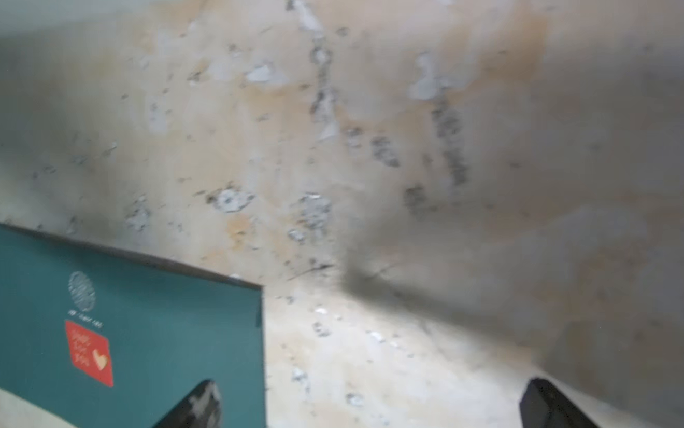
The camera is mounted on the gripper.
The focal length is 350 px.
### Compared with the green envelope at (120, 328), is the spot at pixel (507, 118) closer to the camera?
Yep.

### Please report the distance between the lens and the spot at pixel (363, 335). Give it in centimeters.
Roughly 12.6 centimeters.

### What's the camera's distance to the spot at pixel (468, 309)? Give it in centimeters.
10.9 centimeters, roughly.

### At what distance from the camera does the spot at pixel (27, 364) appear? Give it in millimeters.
The depth is 227 millimeters.

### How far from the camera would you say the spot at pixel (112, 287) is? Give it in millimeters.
Looks like 178 millimeters.

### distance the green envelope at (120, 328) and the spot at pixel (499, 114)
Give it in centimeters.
Approximately 19.4 centimeters.

